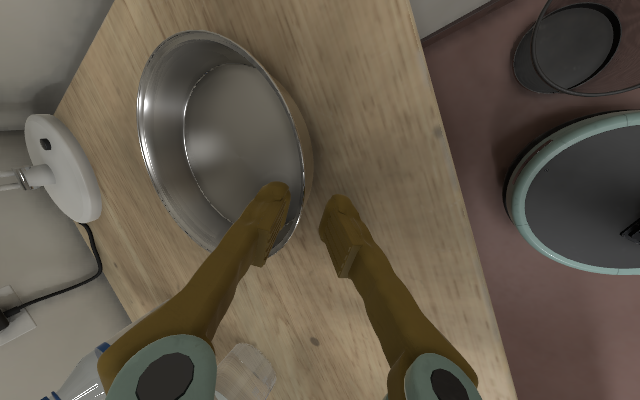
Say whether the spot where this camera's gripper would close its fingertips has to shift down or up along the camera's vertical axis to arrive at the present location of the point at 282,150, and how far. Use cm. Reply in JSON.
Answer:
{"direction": "up", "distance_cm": 4.0}

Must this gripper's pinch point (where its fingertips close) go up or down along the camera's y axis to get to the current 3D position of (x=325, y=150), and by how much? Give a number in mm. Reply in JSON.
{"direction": "up", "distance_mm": 40}

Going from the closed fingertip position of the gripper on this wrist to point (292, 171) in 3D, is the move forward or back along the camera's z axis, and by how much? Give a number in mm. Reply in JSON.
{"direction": "forward", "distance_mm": 27}

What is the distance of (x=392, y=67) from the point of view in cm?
12.5

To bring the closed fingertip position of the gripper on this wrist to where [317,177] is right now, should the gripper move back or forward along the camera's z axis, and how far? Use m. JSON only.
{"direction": "forward", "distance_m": 0.033}

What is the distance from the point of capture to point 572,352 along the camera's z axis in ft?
2.963

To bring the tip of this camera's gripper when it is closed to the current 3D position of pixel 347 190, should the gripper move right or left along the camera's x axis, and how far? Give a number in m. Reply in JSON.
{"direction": "right", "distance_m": 0.028}

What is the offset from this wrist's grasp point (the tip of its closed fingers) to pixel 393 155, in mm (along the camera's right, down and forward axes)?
(53, -33, 4)

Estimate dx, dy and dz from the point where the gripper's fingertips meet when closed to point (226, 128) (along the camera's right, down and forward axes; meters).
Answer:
(-0.063, -0.061, 0.041)

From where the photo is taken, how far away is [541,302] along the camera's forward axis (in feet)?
2.939

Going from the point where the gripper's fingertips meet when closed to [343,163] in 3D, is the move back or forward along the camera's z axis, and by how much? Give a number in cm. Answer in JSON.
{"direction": "forward", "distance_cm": 2.1}

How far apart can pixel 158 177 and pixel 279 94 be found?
14.3 centimetres

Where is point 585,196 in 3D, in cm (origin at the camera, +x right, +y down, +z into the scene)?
(68.2, -0.9, 59.5)

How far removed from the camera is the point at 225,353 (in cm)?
32.7

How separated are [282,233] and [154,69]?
0.138 meters

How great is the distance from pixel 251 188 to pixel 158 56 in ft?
0.333

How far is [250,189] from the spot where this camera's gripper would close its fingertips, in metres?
0.070

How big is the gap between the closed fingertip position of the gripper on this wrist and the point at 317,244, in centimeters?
6.1

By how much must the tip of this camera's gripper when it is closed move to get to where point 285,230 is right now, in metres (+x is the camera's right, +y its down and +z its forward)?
(-0.016, 0.016, 0.033)

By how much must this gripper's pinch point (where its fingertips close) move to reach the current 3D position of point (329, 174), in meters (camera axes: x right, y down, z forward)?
(0.015, -0.024, 0.028)
